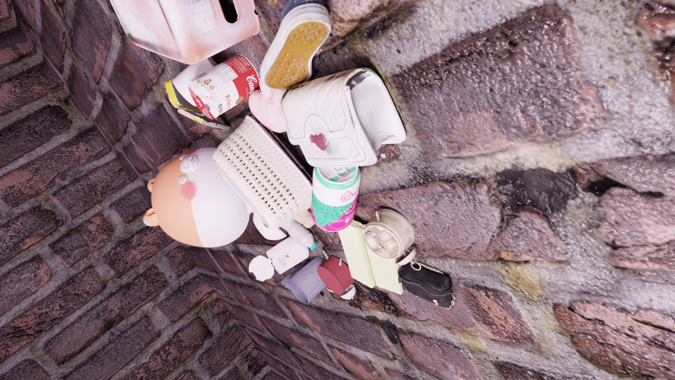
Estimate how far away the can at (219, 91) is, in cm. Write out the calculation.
Edges: (195, 104), (253, 66)
Actual span ~ 14.0 cm
Apparent span = sqrt((253 - 195)**2 + (104 - 66)**2) = 69 px
Focal length ~ 480 px
Distance from the camera = focal length * actual span / apparent span = 480 * 14.0 / 69 = 97.4 cm
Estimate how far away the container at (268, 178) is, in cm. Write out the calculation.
Edges: (229, 134), (299, 215)
Actual span ~ 23.2 cm
Apparent span = sqrt((299 - 229)**2 + (215 - 134)**2) = 107 px
Distance from the camera = focal length * actual span / apparent span = 480 * 23.2 / 107 = 104.1 cm
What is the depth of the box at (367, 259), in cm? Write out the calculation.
Edges: (342, 229), (401, 294)
Actual span ~ 18.7 cm
Apparent span = sqrt((401 - 342)**2 + (294 - 229)**2) = 88 px
Distance from the camera = focal length * actual span / apparent span = 480 * 18.7 / 88 = 102.0 cm
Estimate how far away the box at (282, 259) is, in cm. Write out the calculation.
Edges: (256, 279), (307, 247)
Actual span ~ 16.5 cm
Apparent span = sqrt((307 - 256)**2 + (279 - 247)**2) = 60 px
Distance from the camera = focal length * actual span / apparent span = 480 * 16.5 / 60 = 132.0 cm
